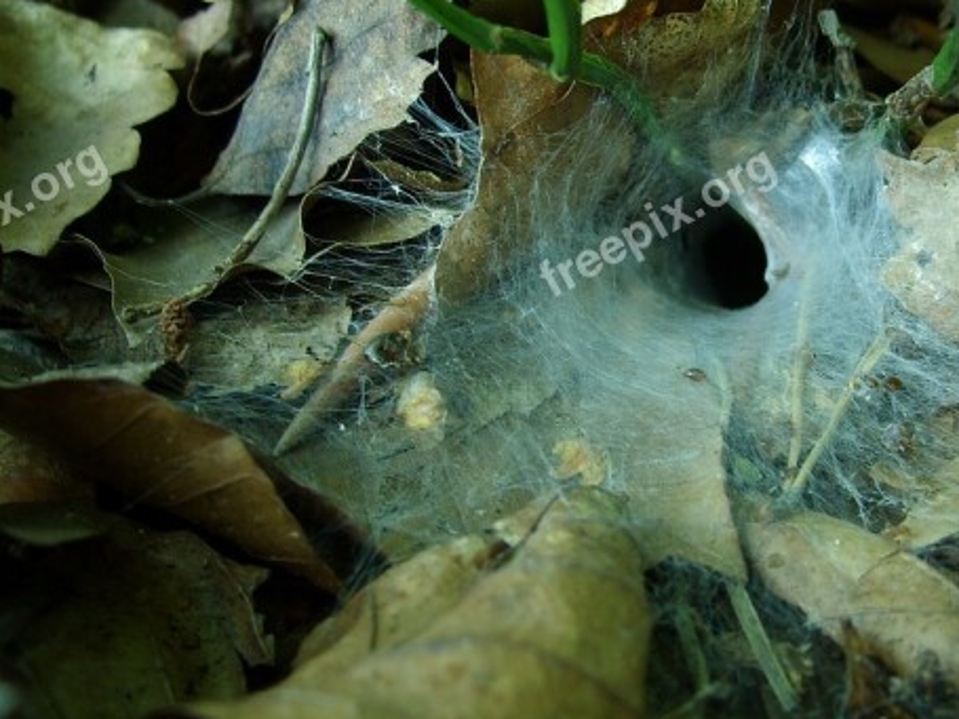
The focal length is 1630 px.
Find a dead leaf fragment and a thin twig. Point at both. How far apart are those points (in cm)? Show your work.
Dead leaf fragment: at (479, 684), depth ≈ 18.5 cm
Thin twig: at (294, 161), depth ≈ 25.8 cm
Difference in the image plane ≈ 7.6 cm
Depth difference = 25.8 - 18.5 = 7.3 cm
Total distance = √(difference in the image plane² + depth difference²) = √(7.6² + 7.3²) = 10.5 cm
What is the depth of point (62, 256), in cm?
25.6
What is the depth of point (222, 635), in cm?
21.6
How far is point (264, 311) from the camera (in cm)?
25.3
